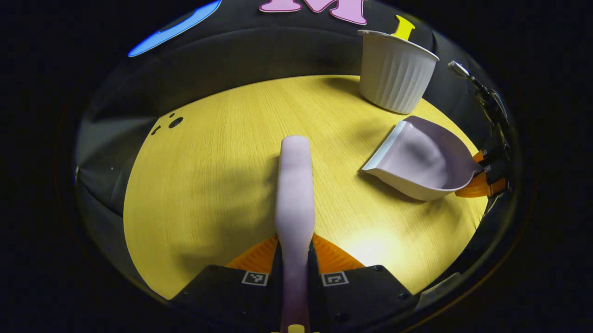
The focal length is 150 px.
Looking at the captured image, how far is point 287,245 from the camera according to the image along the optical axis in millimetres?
101

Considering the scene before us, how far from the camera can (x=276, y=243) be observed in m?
0.116

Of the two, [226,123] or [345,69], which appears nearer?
[226,123]

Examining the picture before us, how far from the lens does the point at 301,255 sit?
9.7 centimetres

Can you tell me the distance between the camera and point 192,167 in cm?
20.6

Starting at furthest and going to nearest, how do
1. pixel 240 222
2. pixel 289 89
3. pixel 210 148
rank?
pixel 289 89 > pixel 210 148 > pixel 240 222

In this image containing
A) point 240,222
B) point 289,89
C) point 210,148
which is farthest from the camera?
point 289,89

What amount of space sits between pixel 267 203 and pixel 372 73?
377 millimetres

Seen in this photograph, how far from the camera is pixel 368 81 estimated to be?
27.4 cm

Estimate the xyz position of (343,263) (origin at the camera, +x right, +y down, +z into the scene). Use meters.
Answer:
(0.034, 0.077, 0.082)

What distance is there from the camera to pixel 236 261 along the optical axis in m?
0.083

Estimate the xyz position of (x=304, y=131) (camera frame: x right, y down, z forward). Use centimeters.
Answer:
(1.5, -7.3, 24.8)

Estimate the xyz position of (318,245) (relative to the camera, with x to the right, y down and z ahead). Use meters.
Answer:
(0.020, 0.076, 0.113)

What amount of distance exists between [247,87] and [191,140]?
260 mm

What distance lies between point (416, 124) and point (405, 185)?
220mm

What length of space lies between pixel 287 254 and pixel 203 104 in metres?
0.457

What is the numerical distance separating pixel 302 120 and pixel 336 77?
0.327 metres

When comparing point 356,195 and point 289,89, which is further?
point 289,89

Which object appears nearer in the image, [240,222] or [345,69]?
[240,222]

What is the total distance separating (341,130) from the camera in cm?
25.0

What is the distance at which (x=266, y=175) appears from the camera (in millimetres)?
198

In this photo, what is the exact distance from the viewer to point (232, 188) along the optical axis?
0.187 m

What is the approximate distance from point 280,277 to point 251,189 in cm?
13.4
